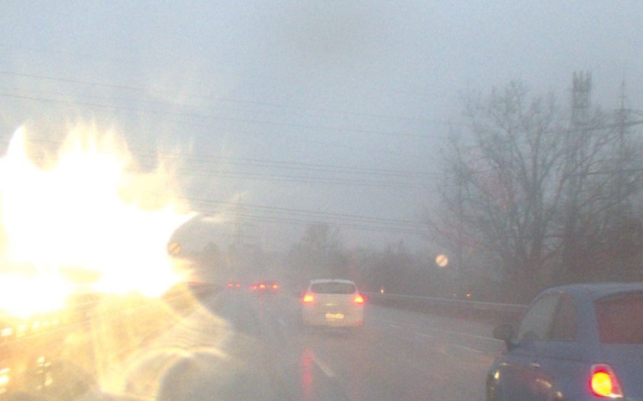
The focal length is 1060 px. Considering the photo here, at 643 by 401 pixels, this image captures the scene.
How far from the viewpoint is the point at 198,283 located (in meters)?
53.2

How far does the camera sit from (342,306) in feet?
89.0

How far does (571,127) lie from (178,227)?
2941 cm

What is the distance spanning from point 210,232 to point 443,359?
13.3 metres

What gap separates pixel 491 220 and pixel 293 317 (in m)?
28.8

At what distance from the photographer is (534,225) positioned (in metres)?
27.3

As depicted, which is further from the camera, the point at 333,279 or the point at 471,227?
the point at 471,227

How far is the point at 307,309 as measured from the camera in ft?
89.3

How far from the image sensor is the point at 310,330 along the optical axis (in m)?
27.3

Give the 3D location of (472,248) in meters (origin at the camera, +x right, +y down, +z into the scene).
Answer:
(7.65, 2.37, 54.29)

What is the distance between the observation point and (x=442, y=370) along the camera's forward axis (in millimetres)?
53913

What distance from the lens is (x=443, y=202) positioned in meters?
54.6

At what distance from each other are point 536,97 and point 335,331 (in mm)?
7566

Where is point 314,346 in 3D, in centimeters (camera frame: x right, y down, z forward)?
(-18, 357, 2708)

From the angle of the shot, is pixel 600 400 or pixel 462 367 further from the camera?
pixel 462 367

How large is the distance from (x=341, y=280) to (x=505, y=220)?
92.0ft

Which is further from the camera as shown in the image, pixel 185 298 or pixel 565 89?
pixel 185 298

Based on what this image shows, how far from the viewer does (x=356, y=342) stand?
2720cm

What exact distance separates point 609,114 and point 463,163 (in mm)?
27425

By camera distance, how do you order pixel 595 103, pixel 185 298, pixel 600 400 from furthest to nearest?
pixel 185 298 > pixel 595 103 > pixel 600 400

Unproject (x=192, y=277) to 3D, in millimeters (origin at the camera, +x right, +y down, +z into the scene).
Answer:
(-6487, 3671, 53075)

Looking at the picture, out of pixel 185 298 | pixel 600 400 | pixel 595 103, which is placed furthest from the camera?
pixel 185 298

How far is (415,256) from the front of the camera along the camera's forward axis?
54.6 meters
